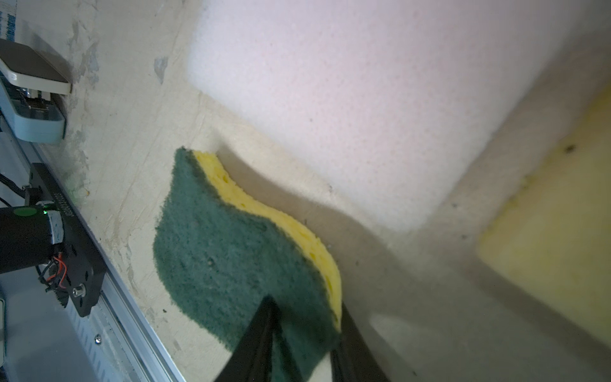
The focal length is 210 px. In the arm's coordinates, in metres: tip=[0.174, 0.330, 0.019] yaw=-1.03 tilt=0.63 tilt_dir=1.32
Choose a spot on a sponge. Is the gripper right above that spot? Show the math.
Sponge: at (234, 251)
Going straight down, the gripper lands at: (303, 311)
Offset right in the image ≈ -0.029 m
Offset up in the image ≈ 0.024 m
Image right, in the arm's axes = (cos(yaw), sin(yaw)) = (cos(-1.03), sin(-1.03)) = (0.515, -0.857)
Image up, in the arm's axes = (-sin(yaw), cos(yaw)) = (0.857, 0.515)
Move = offset right · image right + offset up · image up = -0.029 · (0.515, -0.857) + 0.024 · (0.857, 0.515) = (0.006, 0.037) m
New position = tip + move = (0.174, 0.330) + (0.006, 0.037) = (0.180, 0.367) m
Length of the move = √(0.006² + 0.037²) = 0.037 m
Lined up (within 0.02 m)? 0.037 ≥ 0.02, so no
